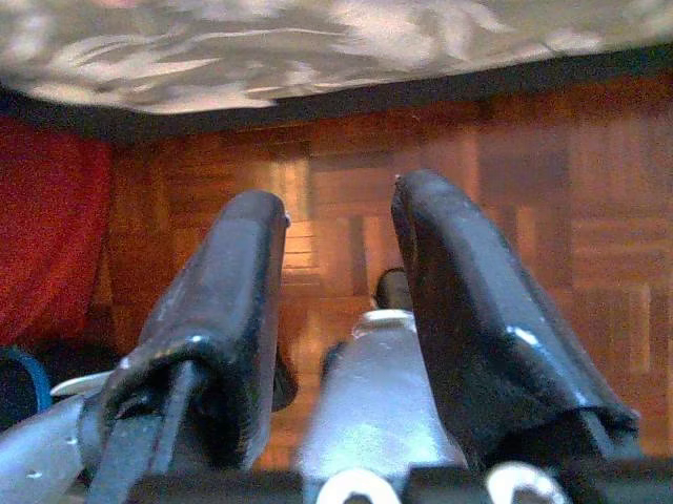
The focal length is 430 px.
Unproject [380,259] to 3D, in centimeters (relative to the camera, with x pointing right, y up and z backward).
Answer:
(7.2, -2.0, -66.5)

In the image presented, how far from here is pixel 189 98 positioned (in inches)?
17.82

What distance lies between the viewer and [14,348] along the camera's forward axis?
0.568 meters

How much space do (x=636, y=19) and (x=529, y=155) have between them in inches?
10.10

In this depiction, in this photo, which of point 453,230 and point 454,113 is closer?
point 453,230

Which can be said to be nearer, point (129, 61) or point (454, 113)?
point (129, 61)

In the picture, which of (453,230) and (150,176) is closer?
(453,230)

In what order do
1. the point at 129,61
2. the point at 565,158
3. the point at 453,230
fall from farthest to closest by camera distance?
the point at 565,158 → the point at 129,61 → the point at 453,230

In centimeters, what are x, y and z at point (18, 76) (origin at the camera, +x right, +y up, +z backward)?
(-29.8, 16.2, -39.2)

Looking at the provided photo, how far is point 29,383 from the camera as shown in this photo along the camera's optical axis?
1.743 ft

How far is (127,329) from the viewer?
75.9cm

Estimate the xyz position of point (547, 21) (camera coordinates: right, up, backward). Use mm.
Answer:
(183, 195, -356)

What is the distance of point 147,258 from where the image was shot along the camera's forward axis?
740 millimetres

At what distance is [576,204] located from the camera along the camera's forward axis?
2.021 feet

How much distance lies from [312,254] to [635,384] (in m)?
0.537

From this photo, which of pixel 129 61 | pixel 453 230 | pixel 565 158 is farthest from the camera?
pixel 565 158

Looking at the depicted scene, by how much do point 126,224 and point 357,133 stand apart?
17.19 inches

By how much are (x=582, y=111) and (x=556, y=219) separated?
15.9 cm

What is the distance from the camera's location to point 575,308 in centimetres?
63.5

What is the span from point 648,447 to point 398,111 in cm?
64.2

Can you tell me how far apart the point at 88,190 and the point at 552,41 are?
671 mm

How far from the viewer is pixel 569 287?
633mm

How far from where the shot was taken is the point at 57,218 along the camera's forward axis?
623mm
